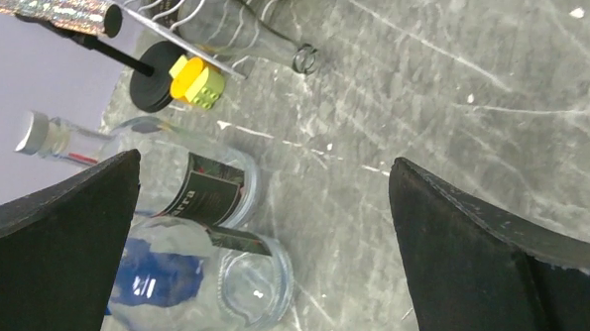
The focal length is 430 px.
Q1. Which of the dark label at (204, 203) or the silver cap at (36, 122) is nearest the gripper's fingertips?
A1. the silver cap

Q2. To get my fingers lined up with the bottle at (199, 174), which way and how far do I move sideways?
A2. left: 71 mm

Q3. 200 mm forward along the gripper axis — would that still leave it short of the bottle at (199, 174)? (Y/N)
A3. N

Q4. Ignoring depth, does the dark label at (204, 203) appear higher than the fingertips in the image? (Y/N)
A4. N

